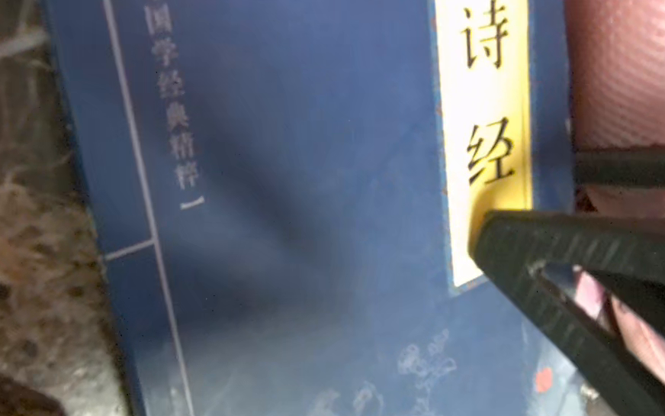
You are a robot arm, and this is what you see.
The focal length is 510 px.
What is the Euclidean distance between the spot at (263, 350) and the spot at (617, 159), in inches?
~4.5 inches
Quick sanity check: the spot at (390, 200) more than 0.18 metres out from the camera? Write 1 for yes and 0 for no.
0
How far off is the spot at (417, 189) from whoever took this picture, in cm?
~13.2 centimetres
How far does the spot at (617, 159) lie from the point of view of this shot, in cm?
~15.8 centimetres
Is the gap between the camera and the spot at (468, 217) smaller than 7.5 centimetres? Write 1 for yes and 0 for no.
0
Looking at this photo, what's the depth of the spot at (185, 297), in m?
~0.100 metres
